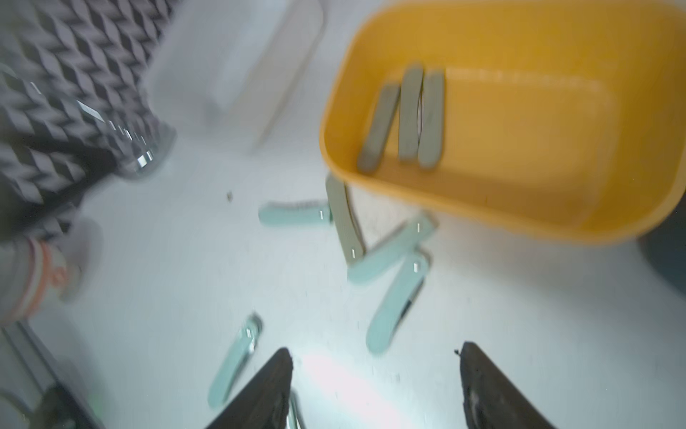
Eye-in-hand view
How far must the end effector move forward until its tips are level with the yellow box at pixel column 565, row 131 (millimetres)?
156mm
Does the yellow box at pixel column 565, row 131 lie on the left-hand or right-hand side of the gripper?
right
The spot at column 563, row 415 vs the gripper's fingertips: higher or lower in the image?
lower
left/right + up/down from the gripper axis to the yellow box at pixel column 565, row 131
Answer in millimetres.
179mm to the right and 59mm up
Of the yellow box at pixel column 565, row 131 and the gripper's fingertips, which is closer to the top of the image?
the yellow box at pixel column 565, row 131
